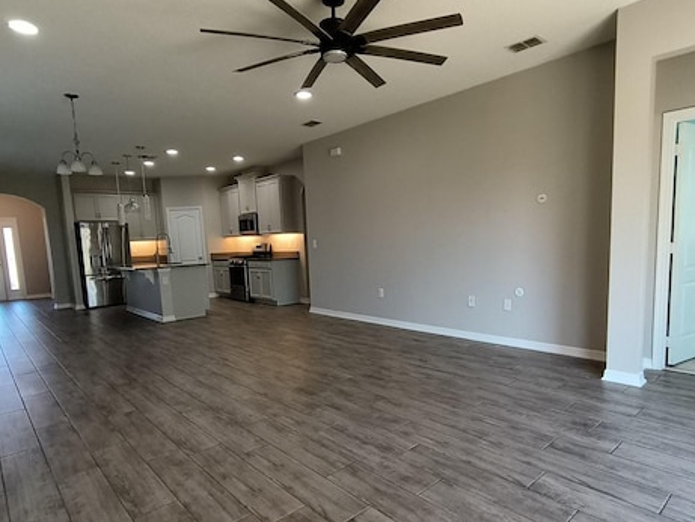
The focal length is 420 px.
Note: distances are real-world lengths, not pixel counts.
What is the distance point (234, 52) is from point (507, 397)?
3.58 meters

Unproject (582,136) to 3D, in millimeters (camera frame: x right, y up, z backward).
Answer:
(2201, 1147, -3973)

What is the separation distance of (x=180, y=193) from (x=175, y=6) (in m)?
7.59

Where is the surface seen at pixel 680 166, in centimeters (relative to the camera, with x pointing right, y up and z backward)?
(280, 78, -353)

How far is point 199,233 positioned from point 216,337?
16.9 ft

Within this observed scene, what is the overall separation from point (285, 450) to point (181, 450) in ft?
2.12

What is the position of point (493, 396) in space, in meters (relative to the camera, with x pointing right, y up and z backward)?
(1.15, -1.06, -3.18)

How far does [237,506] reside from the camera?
6.42 ft

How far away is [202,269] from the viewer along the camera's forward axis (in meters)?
7.23

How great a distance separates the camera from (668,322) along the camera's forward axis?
3623 mm

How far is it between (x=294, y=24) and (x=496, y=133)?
2414 millimetres

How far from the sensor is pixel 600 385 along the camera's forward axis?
3297mm

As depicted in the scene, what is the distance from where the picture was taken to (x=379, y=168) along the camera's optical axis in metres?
5.98

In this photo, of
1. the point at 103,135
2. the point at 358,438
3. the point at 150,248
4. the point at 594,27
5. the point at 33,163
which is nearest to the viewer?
the point at 358,438

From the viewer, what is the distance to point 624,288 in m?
3.31

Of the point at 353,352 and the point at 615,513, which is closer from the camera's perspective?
the point at 615,513

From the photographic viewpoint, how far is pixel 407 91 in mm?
4860

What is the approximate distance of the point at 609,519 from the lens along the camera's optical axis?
1.73 m

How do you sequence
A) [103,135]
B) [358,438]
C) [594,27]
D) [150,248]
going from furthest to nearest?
[150,248] → [103,135] → [594,27] → [358,438]

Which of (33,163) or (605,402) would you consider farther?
(33,163)

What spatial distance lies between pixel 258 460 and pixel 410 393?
1417 mm

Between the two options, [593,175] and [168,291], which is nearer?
[593,175]

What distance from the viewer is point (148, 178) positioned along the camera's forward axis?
1013 centimetres
